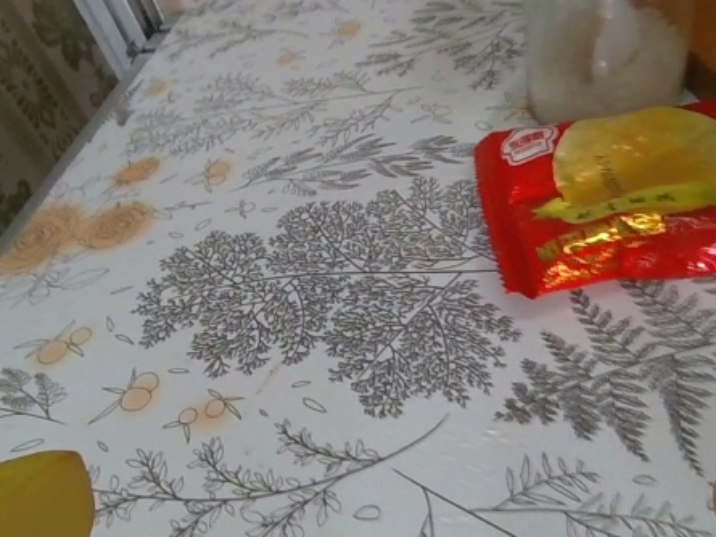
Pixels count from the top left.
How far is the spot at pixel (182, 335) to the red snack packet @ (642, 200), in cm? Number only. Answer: 16.3
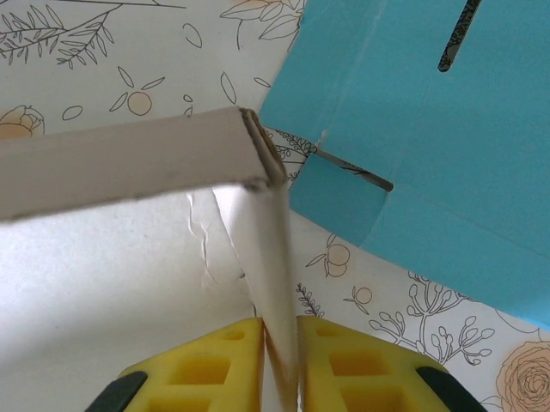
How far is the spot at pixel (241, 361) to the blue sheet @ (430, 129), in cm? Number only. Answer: 10.1
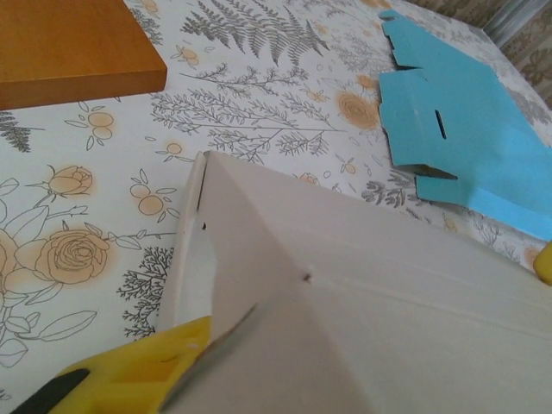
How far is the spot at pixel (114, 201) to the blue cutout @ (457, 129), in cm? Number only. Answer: 31.5
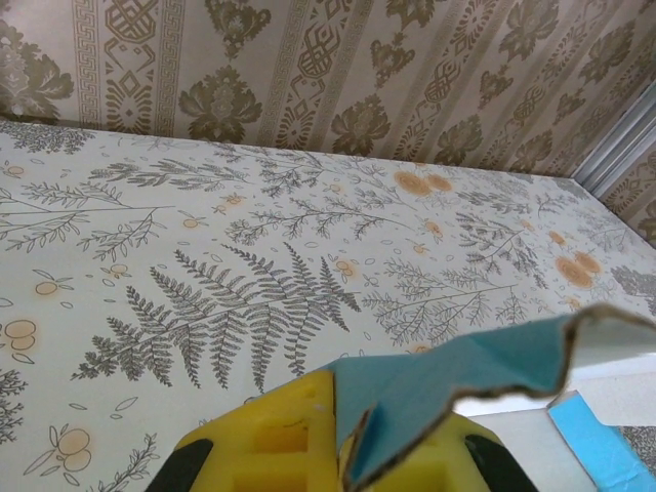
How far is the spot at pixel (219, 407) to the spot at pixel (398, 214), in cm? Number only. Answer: 22.9
